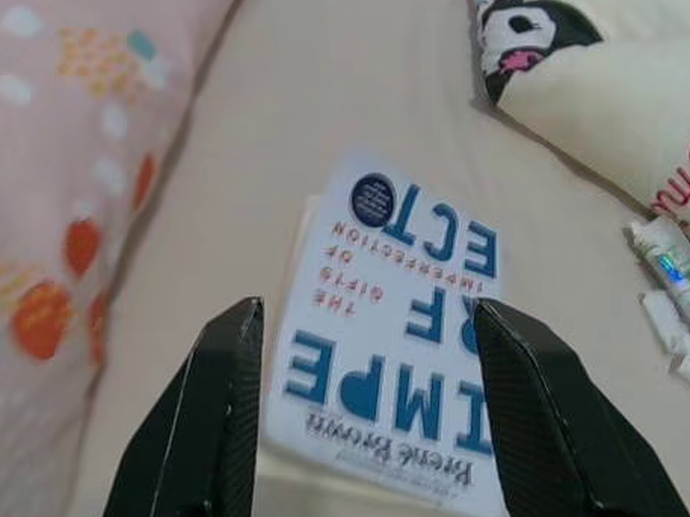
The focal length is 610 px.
- How far does the camera sit from the point at (192, 219)? Give it in meters. Leave out the unit.
= 0.438
- Relative to the camera, is the point at (338, 127) nearer than the white blue-lettered book @ (399, 334)?
= Nope.
- distance camera the point at (388, 262)
Give it in meters. Leave out the unit.
= 0.403
- Give me the range from the camera to the point at (369, 378). Give it in meters. Leave out the unit.
= 0.360
- If I drew a straight line from the point at (192, 219) to the point at (230, 395), how long would it be? Give it in meters. Leave out the unit.
= 0.372
- Compute the depth of the point at (165, 439) in camera coordinates. Give it in meters. Leave out the unit.
= 0.075
